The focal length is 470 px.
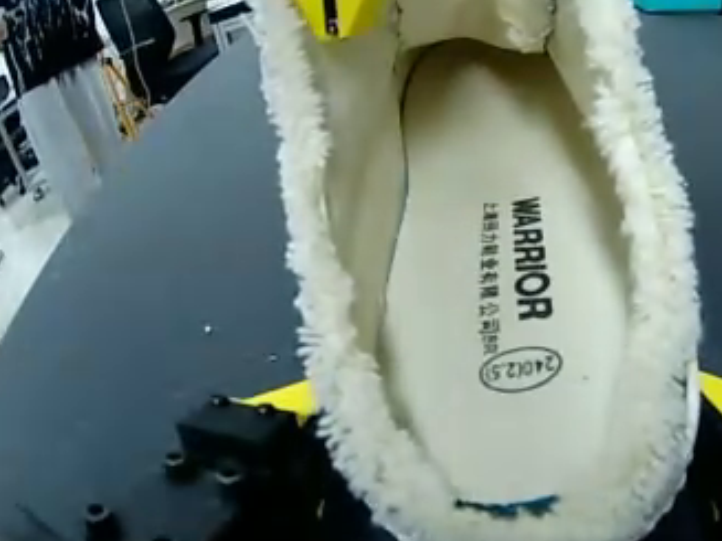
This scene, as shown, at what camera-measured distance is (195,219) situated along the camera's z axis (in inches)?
8.92

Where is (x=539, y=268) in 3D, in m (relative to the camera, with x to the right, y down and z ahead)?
(0.043, 0.000, 0.108)

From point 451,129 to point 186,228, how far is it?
5.62 inches

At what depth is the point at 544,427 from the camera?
7.4cm

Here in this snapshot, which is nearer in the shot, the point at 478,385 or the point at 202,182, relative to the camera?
the point at 478,385

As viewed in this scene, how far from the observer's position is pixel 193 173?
27.0 centimetres

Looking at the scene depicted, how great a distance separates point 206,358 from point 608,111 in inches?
5.62

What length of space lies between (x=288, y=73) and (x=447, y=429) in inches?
3.25

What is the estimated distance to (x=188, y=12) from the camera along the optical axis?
2.26m

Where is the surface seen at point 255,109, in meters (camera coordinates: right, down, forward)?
(-0.084, -0.113, 0.323)

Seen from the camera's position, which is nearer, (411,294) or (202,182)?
(411,294)

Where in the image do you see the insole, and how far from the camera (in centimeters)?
[506, 257], 11.4 centimeters

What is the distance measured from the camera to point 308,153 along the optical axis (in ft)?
0.32

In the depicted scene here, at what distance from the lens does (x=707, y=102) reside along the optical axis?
7.20 inches

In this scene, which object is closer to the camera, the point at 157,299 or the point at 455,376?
the point at 455,376

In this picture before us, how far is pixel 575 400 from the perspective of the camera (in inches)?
3.00

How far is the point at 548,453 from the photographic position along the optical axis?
2.74 inches

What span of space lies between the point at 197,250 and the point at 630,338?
7.24 inches
